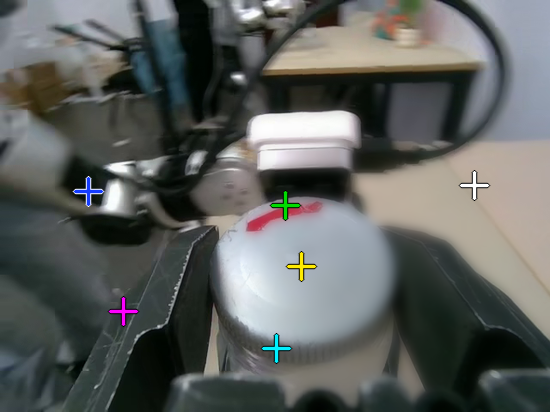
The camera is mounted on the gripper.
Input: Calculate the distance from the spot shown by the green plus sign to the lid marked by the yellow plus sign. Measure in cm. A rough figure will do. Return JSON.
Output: {"estimate_cm": 2}
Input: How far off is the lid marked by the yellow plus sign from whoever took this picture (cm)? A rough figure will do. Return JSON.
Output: {"estimate_cm": 8}
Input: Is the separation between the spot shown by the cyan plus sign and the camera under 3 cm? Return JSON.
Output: {"estimate": false}
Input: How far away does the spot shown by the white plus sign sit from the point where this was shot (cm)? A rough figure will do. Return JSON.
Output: {"estimate_cm": 50}
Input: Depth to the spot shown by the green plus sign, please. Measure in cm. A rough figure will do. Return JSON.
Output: {"estimate_cm": 10}
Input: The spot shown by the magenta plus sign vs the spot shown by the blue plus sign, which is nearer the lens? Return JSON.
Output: {"estimate": "spot shown by the magenta plus sign"}
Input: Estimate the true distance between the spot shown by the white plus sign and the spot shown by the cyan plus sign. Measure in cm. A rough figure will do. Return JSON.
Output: {"estimate_cm": 52}
